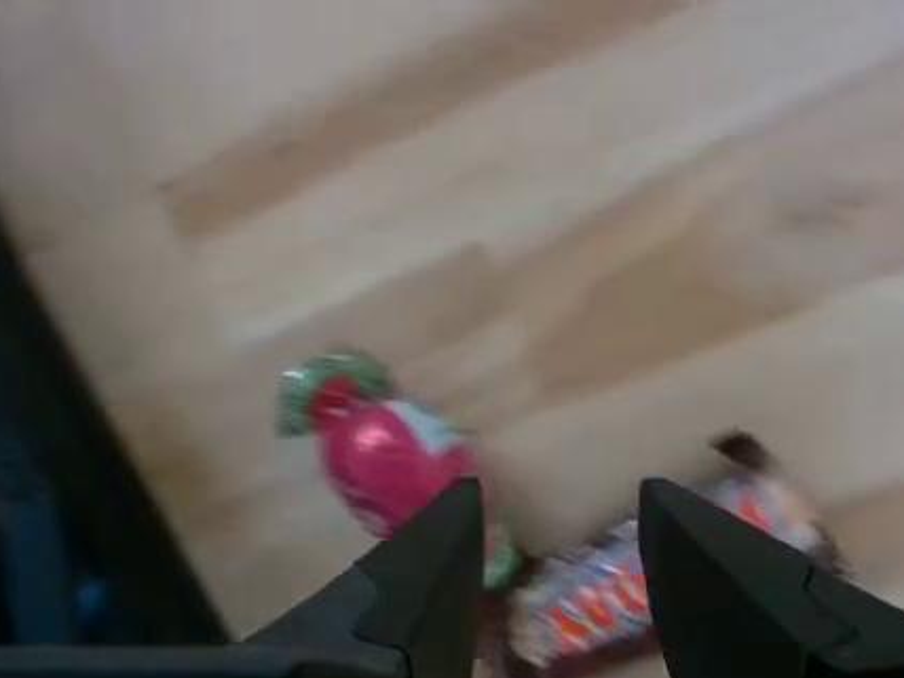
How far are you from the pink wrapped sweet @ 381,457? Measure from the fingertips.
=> 6 cm
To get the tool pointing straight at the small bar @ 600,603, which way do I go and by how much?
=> right: 1 cm; down: 5 cm
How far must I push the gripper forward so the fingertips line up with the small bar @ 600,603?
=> 4 cm
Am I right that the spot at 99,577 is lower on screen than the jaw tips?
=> yes
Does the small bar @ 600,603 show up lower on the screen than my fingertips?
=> yes
